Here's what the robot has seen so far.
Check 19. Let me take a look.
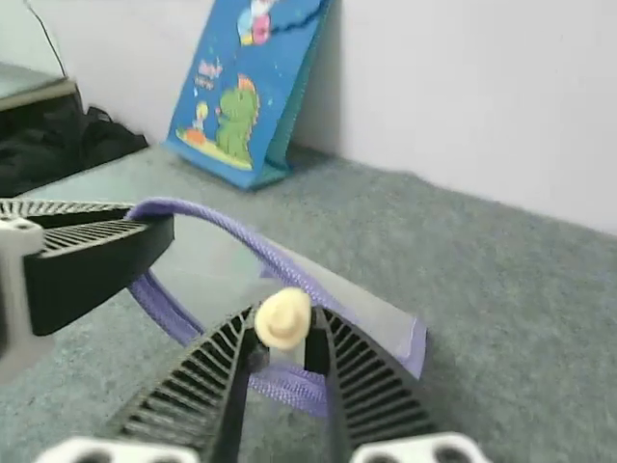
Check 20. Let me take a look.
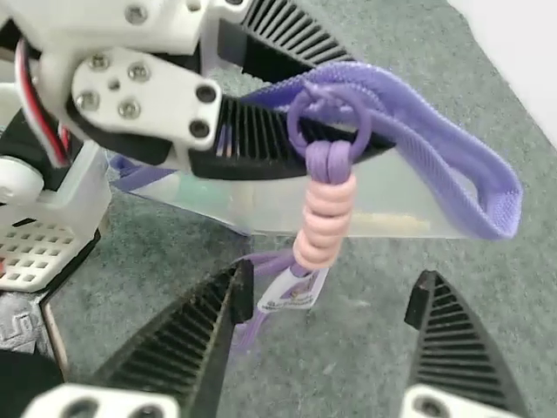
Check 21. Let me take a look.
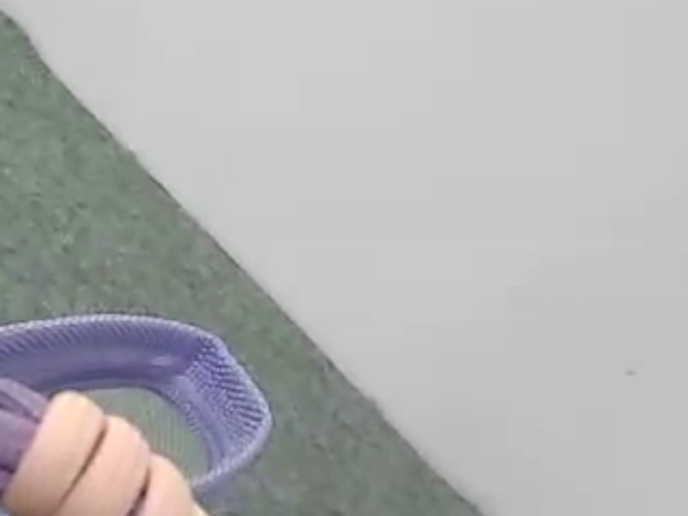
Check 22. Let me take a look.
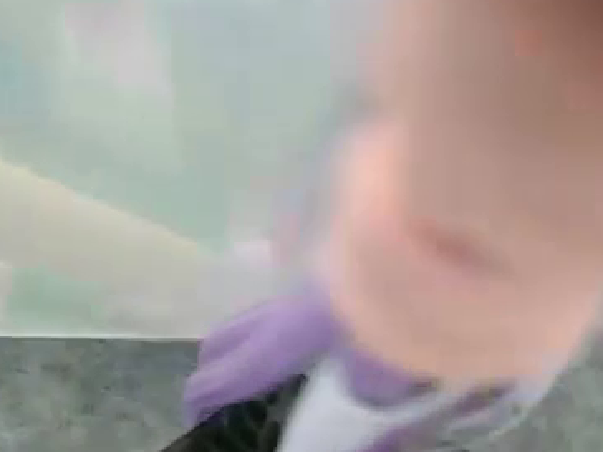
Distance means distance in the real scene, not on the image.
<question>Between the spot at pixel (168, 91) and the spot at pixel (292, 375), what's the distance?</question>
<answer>10.3 centimetres</answer>
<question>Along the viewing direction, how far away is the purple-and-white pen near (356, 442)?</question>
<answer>9.6 centimetres</answer>
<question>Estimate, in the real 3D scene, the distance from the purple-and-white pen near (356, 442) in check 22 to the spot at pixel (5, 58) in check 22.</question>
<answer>13.4 centimetres</answer>
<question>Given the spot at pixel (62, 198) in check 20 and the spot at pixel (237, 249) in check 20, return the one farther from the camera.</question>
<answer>the spot at pixel (237, 249) in check 20</answer>
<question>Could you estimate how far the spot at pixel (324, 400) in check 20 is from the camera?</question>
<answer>29.4 centimetres</answer>
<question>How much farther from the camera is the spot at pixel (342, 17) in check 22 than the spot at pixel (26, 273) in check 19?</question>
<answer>6.1 centimetres</answer>
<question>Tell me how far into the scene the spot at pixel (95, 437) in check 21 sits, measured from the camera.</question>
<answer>9.9 centimetres</answer>
